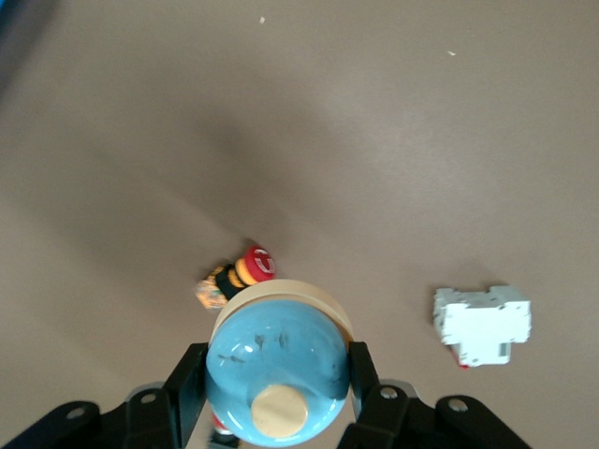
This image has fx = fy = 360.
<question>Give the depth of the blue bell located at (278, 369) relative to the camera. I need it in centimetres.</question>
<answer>12.4cm</answer>
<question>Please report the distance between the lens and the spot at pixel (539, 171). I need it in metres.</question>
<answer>0.329m</answer>
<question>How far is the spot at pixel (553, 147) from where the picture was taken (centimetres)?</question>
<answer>32.2cm</answer>
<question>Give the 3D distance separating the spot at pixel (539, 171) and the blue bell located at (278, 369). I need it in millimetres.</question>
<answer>320mm</answer>
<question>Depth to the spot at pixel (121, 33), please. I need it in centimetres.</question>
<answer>32.7cm</answer>
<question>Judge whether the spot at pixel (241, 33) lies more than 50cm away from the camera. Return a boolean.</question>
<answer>False</answer>
